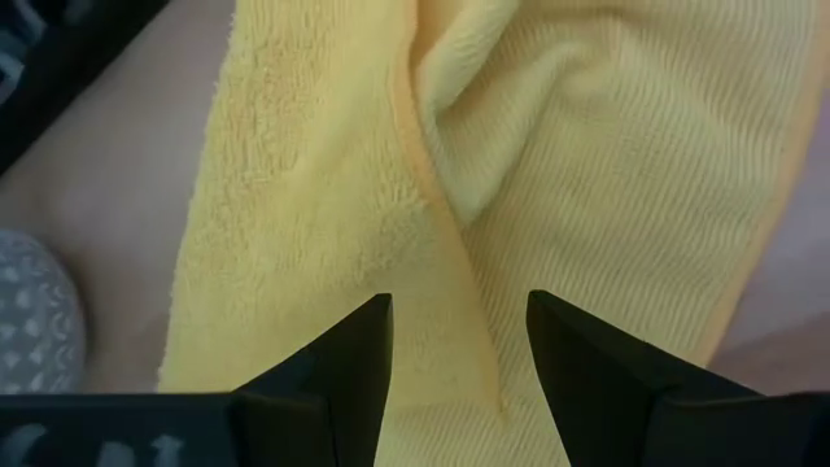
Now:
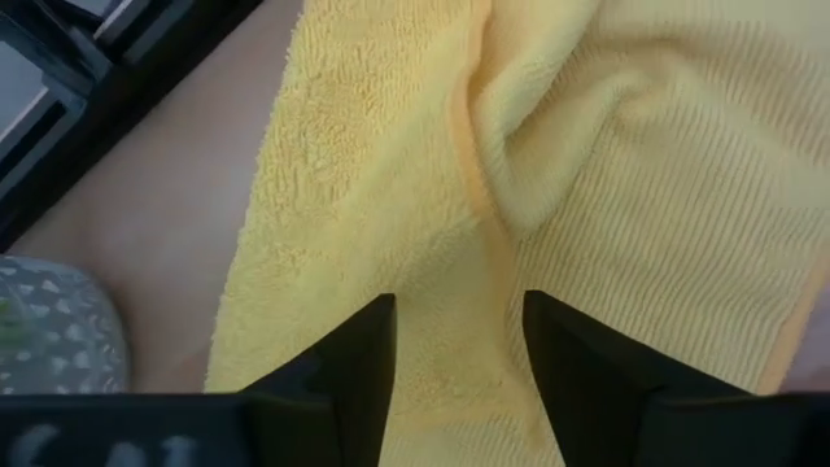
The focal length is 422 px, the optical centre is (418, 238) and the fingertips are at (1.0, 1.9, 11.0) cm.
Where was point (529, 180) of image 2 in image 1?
[473, 158]
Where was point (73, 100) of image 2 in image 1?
[11, 65]
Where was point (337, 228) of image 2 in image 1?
[283, 200]
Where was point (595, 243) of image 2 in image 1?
[540, 221]
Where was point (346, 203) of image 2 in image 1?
[296, 175]
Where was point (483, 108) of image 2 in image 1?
[422, 82]
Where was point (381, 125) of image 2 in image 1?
[328, 96]
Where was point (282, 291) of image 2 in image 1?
[233, 265]
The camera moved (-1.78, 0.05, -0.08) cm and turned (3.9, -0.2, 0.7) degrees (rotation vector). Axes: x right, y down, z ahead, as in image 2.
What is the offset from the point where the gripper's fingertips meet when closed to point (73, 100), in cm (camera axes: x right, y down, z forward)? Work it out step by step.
Match in image 1: (11, 65)
Lens distortion: small
With the camera's turn undone = (11, 65) rotated by (-3.9, 0.2, -0.7) degrees = (22, 103)
Parallax in x = 22 - 73 = -51 px
Pixels from centre = 22 - 418 = -396 px
Depth = (focal length * move right - pixels from centre * move ahead) / parallax = (422 * (-1.78) - (-396) * (-0.08)) / (-51) = (-751.16 - 31.68) / (-51) = -782.84 / (-51) = 15.3 cm
Right of the camera: about -12.7 cm
Down from the camera: about -5.1 cm
From the fingertips = (right, down, depth) - fingertips = (-12.7, -5.1, 15.3) - (1.0, 1.9, 11.0) = (-13.7, -7.0, 4.3) cm
Between the fingers? no
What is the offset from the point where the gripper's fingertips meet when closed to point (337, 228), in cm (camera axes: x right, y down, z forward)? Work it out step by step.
Match in image 1: (283, 200)
Lens distortion: small
With the camera's turn undone = (283, 200) rotated by (-3.9, 0.2, -0.7) degrees = (285, 230)
Parallax in x = 285 - 337 = -52 px
Pixels from centre = 285 - 418 = -133 px
Depth = (focal length * move right - pixels from centre * move ahead) / parallax = (422 * (-1.78) - (-133) * (-0.08)) / (-52) = (-751.16 - 10.64) / (-52) = -761.8 / (-52) = 14.6 cm
Right of the camera = (x - centre x) * depth / focal length = (337 - 418) * 14.6 / 422 = -2.8 cm
Down from the camera = (y - centre y) * depth / focal length = (228 - 238) * 14.6 / 422 = -0.3 cm
From the fingertips = (right, down, depth) - fingertips = (-2.8, -0.3, 14.6) - (1.0, 1.9, 11.0) = (-3.8, -2.2, 3.6) cm
Between the fingers? no
